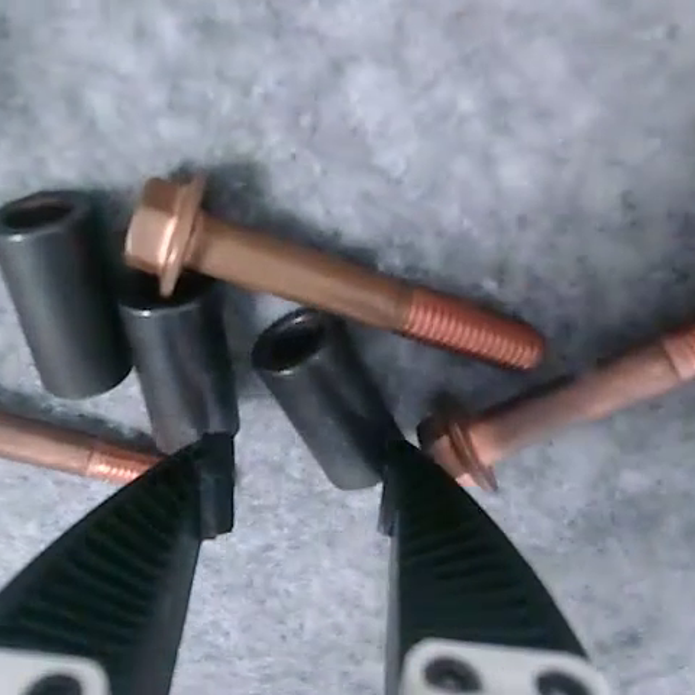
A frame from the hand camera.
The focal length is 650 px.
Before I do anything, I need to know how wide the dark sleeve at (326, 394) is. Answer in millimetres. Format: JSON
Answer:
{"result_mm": 17}
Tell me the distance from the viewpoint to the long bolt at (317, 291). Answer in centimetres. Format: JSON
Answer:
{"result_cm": 11.1}
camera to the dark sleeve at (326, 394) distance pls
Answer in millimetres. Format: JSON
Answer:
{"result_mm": 117}
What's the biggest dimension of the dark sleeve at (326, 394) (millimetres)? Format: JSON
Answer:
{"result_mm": 36}
